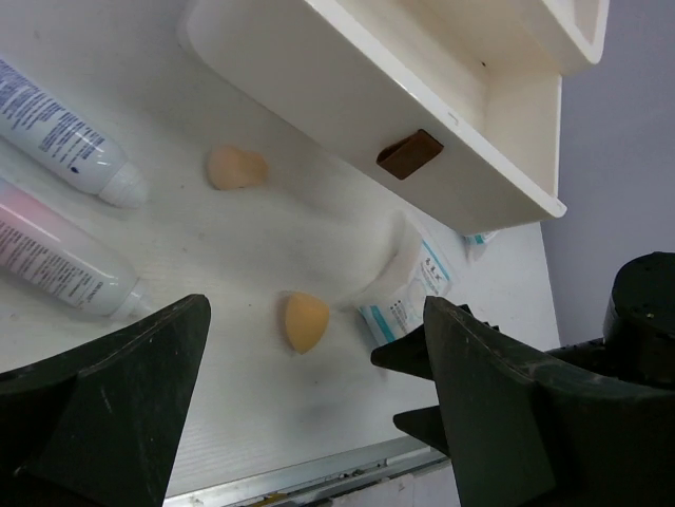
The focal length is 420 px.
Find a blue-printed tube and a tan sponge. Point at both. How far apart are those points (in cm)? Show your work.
Blue-printed tube: at (58, 131), depth ≈ 26.8 cm
Tan sponge: at (304, 320), depth ≈ 37.0 cm
Difference in the image plane ≈ 20.8 cm
Depth difference = 37.0 - 26.8 = 10.2 cm
Distance = √(difference in the image plane² + depth difference²) = √(20.8² + 10.2²) = 23.2 cm
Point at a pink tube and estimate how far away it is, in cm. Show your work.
Pixel: (63, 259)
Edge pixels: (37, 288), (77, 227)
Span in the image = √((77 - 37)² + (288 - 227)²) = 73 px
Physical span ≈ 4.5 cm
Depth = focal length × physical span / span in the image = 420 × 4.5 / 73 = 25.9 cm
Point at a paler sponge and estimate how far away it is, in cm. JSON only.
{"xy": [234, 168], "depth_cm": 35.4}
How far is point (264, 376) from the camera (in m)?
0.37
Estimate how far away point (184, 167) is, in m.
0.36
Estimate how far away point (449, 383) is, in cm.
11.8
